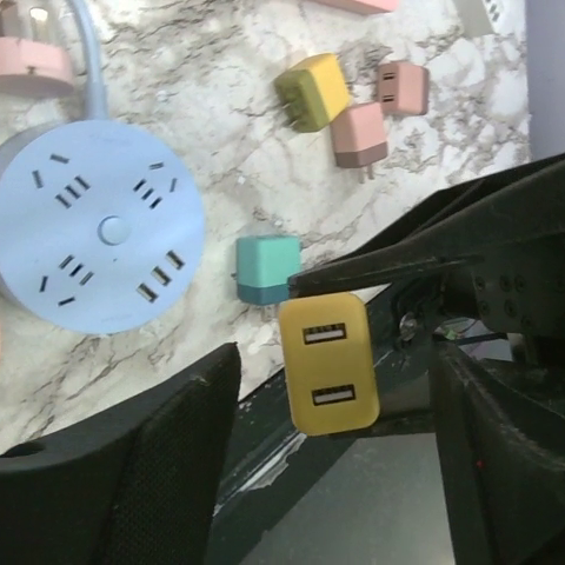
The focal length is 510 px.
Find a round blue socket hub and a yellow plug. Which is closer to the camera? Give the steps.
Round blue socket hub: at (85, 206), depth ≈ 24.6 cm
Yellow plug: at (321, 320), depth ≈ 14.8 cm
Compare the depths: 14.8 < 24.6
Closer to the camera: yellow plug
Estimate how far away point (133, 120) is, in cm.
28.5
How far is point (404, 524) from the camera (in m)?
0.61
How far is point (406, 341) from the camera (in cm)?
53.7
